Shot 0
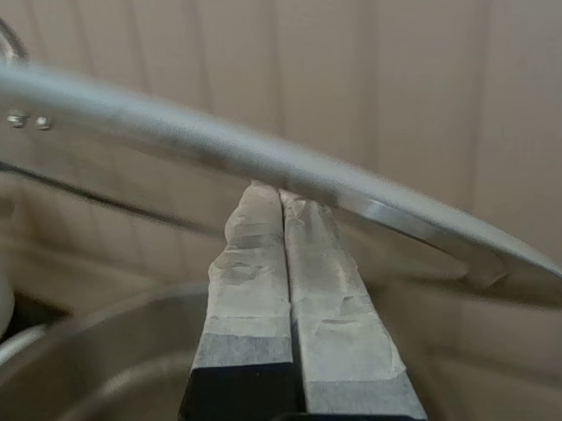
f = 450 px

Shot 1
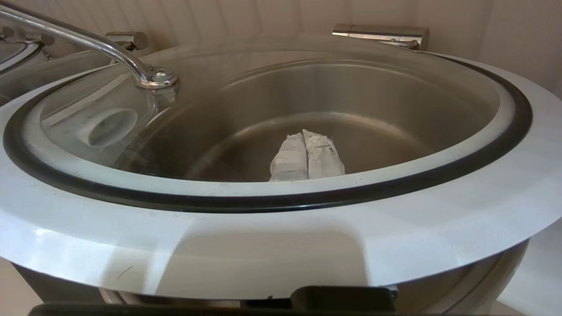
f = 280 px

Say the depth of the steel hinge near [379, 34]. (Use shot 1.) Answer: 34.0 cm
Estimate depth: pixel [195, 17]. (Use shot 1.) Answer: 50.1 cm
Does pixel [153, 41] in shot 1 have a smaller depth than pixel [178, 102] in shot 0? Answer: no
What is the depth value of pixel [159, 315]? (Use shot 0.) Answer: 38.1 cm
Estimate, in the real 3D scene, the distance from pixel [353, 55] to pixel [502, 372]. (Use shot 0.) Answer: 28.6 cm
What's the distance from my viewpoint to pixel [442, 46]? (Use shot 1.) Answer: 32.5 cm
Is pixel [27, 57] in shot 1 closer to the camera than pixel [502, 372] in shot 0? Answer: no
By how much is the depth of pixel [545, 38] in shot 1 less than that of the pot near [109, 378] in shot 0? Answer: 9.7 cm
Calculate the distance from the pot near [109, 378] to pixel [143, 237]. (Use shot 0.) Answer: 20.0 cm
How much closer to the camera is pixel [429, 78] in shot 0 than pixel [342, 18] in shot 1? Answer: 5.6 cm
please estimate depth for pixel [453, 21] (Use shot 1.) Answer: 30.3 cm
